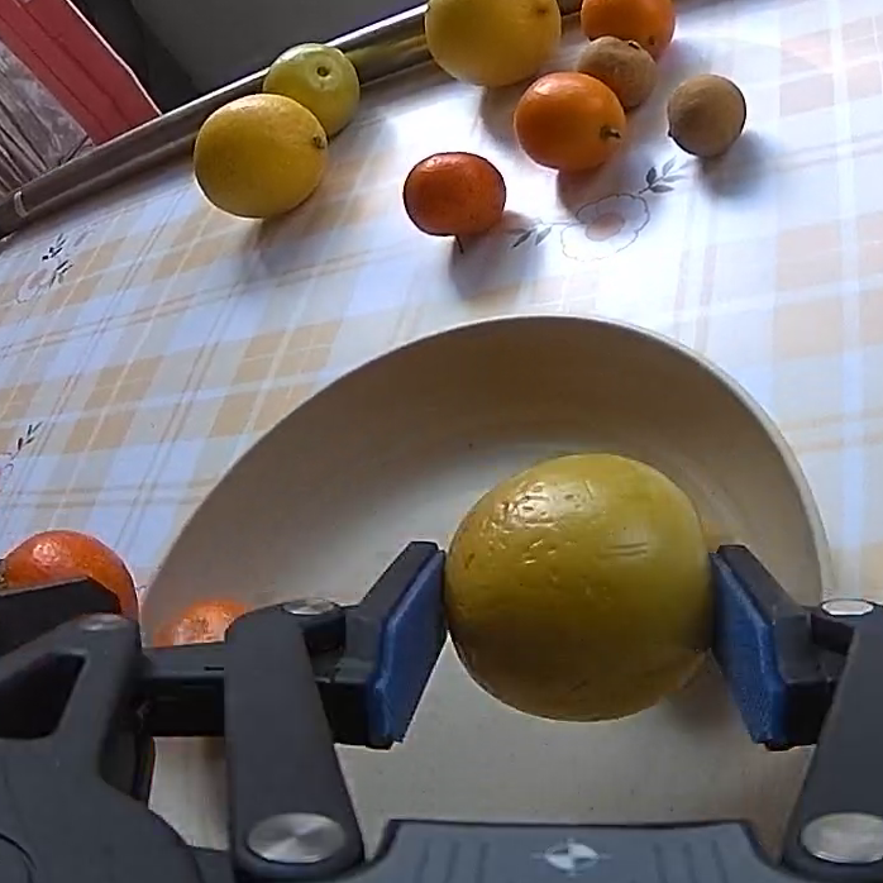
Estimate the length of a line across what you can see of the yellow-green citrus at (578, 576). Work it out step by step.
Real span: about 3.9 cm
Opposite edges: (578, 454), (578, 722)
Span in pixels = 722 - 454 = 268 px
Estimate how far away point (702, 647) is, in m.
0.129
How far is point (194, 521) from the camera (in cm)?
26.0
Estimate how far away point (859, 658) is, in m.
0.084
